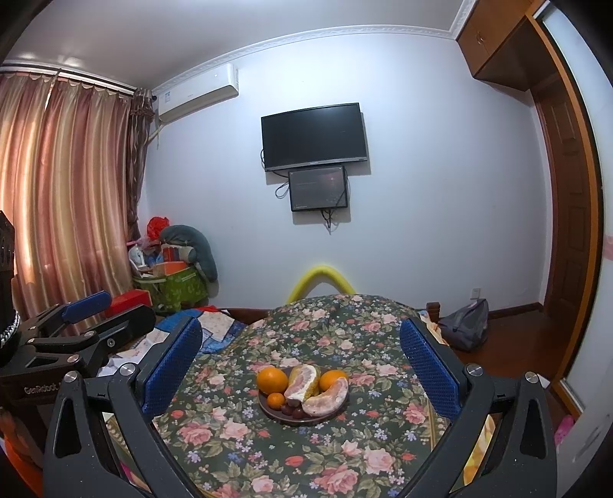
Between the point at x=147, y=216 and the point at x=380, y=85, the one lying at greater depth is the point at x=147, y=216.
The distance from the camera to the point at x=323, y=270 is one hundred sixty-nine centimetres.
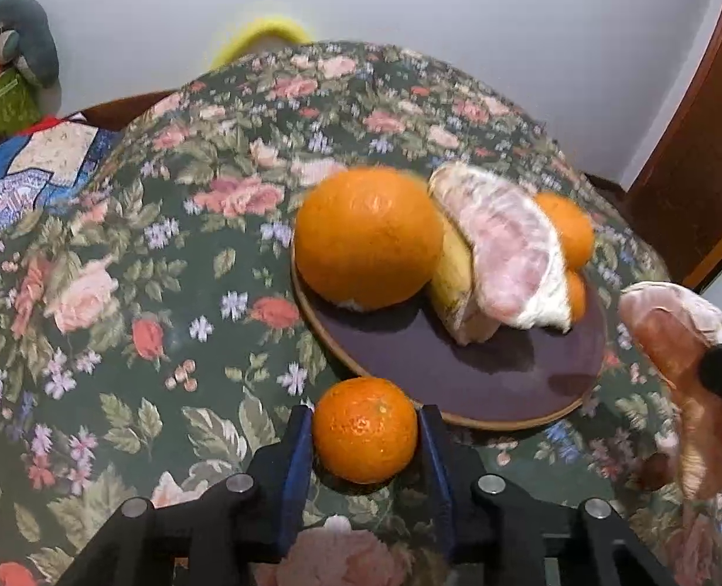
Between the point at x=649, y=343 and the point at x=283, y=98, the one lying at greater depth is the point at x=283, y=98.
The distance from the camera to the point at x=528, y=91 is one hundred thirty-four centimetres.
